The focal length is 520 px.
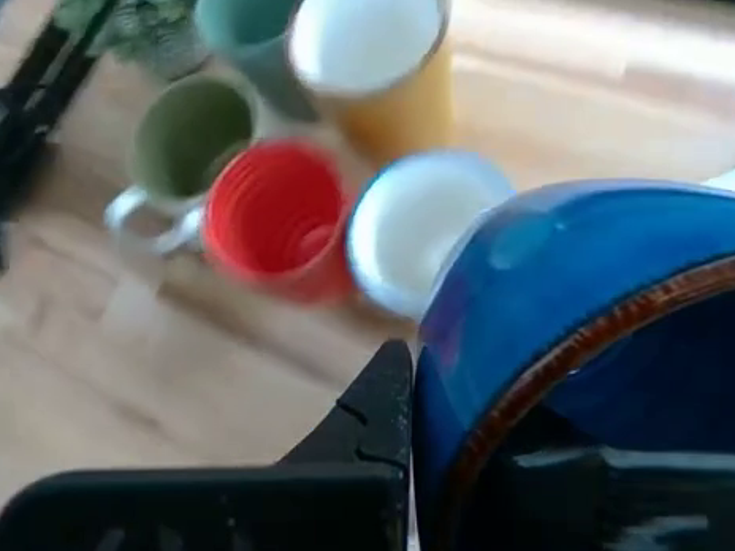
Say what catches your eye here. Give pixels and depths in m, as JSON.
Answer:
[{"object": "blue mug", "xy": [650, 352], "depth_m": 0.122}]

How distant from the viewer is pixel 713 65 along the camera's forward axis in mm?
395

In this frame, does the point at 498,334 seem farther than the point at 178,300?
No

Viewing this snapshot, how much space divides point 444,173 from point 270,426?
25.2 centimetres

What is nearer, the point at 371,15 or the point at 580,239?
the point at 580,239

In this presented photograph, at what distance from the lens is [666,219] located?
7.7 cm

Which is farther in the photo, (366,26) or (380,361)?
(366,26)

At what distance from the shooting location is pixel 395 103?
0.283 meters

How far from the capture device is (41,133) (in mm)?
544

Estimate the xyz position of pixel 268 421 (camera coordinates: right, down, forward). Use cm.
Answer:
(-7.8, 11.6, 40.8)

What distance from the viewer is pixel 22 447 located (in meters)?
0.459

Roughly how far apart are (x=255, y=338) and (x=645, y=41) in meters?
0.403

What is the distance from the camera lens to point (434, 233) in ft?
0.844

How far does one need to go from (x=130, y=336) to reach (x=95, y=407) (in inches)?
2.65

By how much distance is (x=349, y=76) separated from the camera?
10.94 inches

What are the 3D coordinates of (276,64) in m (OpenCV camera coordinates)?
(-0.059, -0.138, 0.336)

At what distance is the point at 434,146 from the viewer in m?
0.366

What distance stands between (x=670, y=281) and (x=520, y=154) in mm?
374
